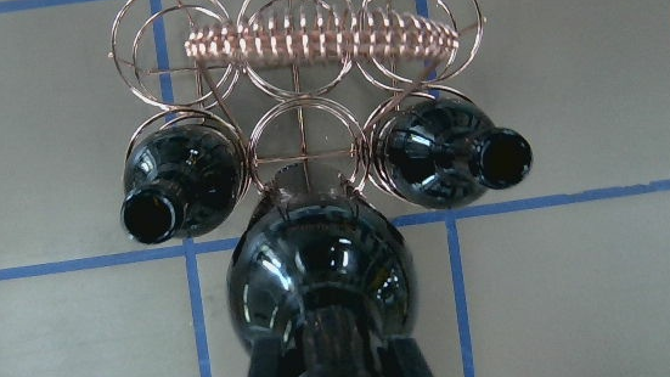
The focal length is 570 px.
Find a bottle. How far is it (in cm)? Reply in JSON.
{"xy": [442, 152], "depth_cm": 32.0}
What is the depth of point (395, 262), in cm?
20.3
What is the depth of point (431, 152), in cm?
33.1
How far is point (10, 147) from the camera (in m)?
0.505
